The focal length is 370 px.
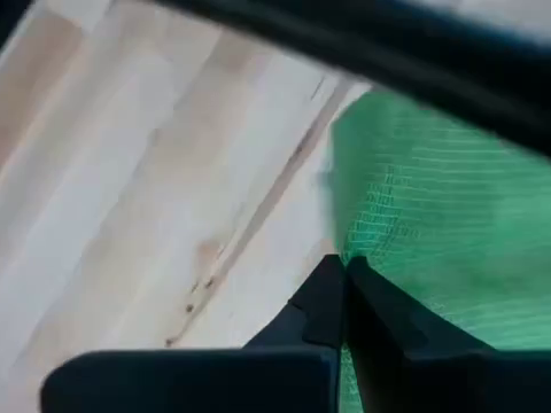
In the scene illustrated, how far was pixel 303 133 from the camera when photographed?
247 millimetres

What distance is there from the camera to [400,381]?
0.057 meters

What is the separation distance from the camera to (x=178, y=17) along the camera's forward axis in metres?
0.271

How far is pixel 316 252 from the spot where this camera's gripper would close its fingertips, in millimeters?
132

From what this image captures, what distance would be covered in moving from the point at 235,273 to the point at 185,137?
10.0 centimetres

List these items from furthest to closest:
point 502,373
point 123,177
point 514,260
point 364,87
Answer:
point 123,177 → point 364,87 → point 514,260 → point 502,373

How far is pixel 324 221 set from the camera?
24.0cm

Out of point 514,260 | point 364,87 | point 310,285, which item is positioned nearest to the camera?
point 310,285

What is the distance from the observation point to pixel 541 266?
20.1 centimetres

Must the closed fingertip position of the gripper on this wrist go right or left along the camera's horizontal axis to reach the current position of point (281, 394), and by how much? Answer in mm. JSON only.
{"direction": "left", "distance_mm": 20}

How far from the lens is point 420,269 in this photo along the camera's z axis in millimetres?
209

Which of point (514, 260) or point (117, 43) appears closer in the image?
point (514, 260)

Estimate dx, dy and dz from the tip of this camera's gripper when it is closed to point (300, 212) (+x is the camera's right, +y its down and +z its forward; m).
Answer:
(-0.004, -0.015, 0.135)

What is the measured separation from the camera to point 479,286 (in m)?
0.205

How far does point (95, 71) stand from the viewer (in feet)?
0.914

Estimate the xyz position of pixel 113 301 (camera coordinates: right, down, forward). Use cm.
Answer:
(-10.9, 6.4, 26.0)

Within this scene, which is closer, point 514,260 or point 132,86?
point 514,260

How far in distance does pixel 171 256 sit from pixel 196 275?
2.2cm

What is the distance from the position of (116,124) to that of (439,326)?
26.4 cm

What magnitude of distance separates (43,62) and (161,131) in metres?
0.108

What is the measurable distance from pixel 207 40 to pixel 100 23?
0.083m

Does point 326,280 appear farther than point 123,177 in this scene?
No

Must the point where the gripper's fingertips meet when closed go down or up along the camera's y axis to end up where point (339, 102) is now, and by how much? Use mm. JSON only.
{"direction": "up", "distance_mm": 88}

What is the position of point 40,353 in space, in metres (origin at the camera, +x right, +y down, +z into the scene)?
(-0.159, 0.101, 0.266)

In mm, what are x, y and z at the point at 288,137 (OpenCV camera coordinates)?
(10, -46, 249)

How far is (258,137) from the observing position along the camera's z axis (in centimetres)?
25.2
